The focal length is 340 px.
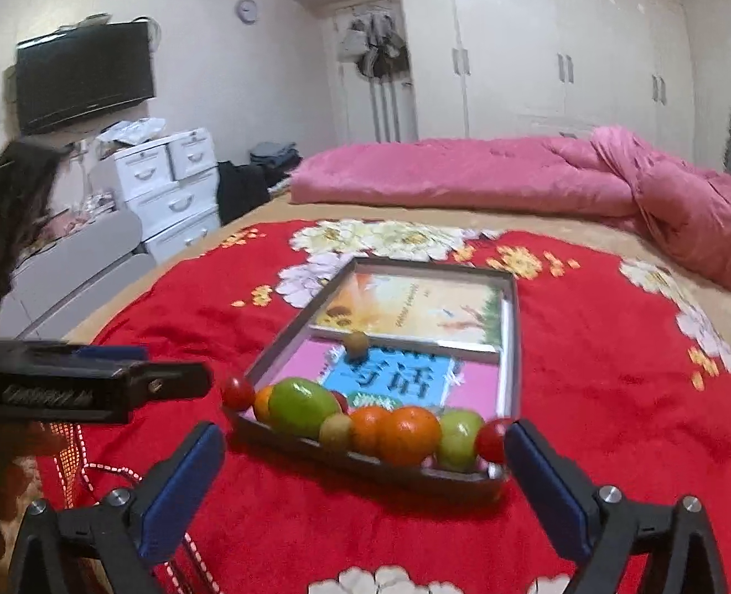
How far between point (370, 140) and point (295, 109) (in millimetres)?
945

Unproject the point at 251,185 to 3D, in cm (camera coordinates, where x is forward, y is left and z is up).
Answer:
(167.5, 60.4, 60.2)

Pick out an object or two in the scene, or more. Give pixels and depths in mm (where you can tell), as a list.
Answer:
- wall TV (85, 76)
- apple (301, 405): 218 mm
- tray (288, 336): 343 mm

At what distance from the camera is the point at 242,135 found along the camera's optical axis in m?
2.129

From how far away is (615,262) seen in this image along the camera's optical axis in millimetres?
433

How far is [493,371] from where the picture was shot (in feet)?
0.980

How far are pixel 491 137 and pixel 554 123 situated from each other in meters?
0.535

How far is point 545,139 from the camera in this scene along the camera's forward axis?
42.11 inches

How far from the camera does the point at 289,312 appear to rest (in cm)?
41.2

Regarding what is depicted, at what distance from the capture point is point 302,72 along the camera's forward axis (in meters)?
2.600

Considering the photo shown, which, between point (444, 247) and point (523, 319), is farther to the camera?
point (444, 247)

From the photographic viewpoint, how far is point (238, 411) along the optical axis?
0.246 meters

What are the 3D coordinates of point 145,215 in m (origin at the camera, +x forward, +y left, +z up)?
(1.200, 0.934, 0.367)

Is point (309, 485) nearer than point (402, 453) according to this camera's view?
No

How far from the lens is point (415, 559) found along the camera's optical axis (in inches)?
6.38

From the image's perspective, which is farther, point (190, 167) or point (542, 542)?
point (190, 167)

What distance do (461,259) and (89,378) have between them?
0.481 meters

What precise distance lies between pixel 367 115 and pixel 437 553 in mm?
3625
